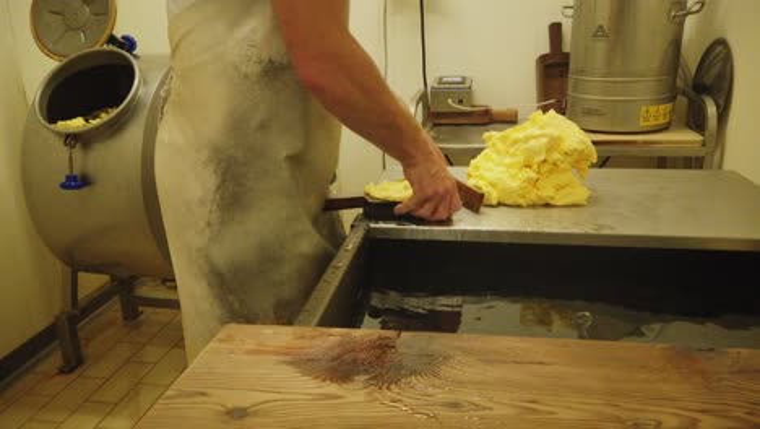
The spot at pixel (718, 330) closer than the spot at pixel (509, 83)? Yes
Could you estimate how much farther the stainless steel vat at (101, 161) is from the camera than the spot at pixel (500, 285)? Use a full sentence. From the camera, the stainless steel vat at (101, 161) is more distant than the spot at pixel (500, 285) by 0.55 meters.
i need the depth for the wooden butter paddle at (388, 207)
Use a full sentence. The range from the camera to the wooden butter paddle at (388, 207) is 1.74 meters.
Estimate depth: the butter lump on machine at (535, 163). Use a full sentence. The butter lump on machine at (535, 163) lies at roughly 1.77 meters from the camera.
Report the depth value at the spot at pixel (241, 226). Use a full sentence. The distance from the camera to the spot at pixel (241, 226) is 1.57 meters.
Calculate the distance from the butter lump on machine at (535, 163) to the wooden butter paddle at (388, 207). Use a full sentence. Measured point to point, the butter lump on machine at (535, 163) and the wooden butter paddle at (388, 207) are 0.30 meters apart.
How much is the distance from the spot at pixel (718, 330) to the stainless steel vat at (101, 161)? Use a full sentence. From the spot at pixel (718, 330) to the stainless steel vat at (101, 161) it is 1.51 meters.
